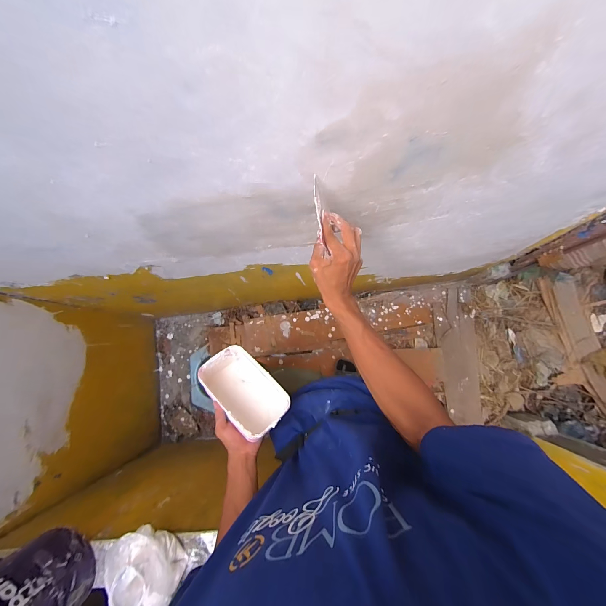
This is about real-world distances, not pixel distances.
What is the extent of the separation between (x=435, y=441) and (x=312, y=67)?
0.42 metres

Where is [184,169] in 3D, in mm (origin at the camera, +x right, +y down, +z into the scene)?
(-169, -191, 395)

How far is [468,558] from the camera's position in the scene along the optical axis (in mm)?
188

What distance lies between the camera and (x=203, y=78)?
26.3 cm

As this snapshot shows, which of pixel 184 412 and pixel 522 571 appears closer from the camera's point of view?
pixel 522 571

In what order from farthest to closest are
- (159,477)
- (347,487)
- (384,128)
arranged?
(159,477) → (384,128) → (347,487)

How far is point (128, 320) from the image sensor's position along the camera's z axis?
1.22 metres

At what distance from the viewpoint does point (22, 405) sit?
0.80 m

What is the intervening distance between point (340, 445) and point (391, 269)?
79.1cm

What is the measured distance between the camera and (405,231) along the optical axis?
0.69 m

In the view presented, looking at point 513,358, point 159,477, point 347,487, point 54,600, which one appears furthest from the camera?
point 513,358

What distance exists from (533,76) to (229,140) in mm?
353

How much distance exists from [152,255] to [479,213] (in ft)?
2.53

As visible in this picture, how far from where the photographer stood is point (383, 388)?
1.370 ft

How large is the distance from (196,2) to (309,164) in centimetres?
21.9

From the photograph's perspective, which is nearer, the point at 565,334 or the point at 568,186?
the point at 568,186

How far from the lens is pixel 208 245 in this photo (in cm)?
65.0

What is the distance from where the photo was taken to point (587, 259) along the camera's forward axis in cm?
124.5

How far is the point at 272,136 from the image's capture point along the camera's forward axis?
34.4 centimetres

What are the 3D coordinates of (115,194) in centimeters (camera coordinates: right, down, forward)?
(-29.7, -17.1, 43.5)

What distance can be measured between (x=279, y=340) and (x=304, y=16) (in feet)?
3.93

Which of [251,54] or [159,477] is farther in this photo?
[159,477]

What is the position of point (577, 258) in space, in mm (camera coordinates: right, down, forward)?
(1231, -199, 1235)
